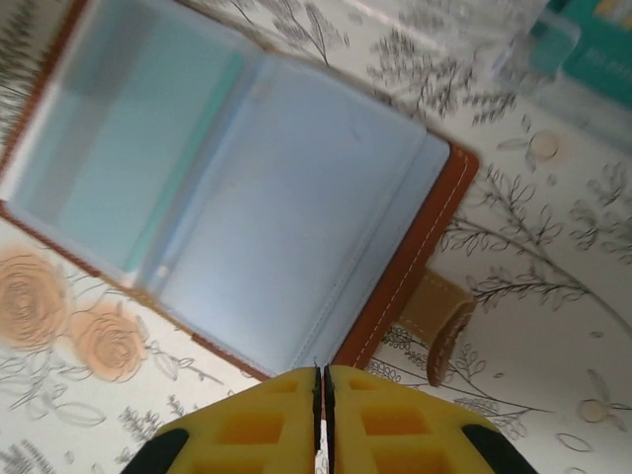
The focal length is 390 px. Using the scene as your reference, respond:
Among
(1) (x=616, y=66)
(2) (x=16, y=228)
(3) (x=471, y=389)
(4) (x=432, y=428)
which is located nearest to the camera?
(4) (x=432, y=428)

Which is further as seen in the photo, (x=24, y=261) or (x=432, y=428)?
(x=24, y=261)

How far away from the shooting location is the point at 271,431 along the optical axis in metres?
0.071

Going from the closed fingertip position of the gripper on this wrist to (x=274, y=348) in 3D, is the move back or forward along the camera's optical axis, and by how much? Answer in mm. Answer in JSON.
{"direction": "forward", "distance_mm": 36}

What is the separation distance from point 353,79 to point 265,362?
0.102 meters

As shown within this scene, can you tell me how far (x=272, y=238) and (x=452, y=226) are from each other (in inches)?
2.42

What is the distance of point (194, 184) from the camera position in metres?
0.132

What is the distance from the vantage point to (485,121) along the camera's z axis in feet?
0.425

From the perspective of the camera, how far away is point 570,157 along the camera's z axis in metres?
0.127

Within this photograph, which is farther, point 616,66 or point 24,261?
point 24,261

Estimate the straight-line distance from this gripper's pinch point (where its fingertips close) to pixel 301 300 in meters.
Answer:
0.039

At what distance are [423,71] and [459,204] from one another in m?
0.048

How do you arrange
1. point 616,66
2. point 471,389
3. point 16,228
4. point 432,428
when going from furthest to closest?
point 16,228
point 471,389
point 616,66
point 432,428

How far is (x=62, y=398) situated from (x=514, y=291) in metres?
0.175

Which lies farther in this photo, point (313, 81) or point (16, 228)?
point (16, 228)

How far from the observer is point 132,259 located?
0.133m

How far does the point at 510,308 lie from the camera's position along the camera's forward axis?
5.11 inches

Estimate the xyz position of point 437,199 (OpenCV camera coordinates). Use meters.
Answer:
(0.040, -0.012, 0.129)

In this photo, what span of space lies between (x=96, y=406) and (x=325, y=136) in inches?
5.34

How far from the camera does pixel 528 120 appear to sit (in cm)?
12.8

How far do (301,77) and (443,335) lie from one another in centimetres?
10.1

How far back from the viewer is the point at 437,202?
12.9 centimetres

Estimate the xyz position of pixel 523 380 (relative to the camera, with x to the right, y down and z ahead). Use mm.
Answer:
(69, 49, 129)

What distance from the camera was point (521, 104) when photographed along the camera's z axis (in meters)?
0.128

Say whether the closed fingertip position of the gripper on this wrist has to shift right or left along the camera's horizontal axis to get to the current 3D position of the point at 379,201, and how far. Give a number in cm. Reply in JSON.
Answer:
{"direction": "right", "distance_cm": 1.9}

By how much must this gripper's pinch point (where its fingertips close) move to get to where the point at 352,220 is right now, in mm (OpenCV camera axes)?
(10, -41, 33)

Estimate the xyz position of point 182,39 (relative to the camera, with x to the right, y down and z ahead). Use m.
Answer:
(-0.047, -0.068, 0.132)
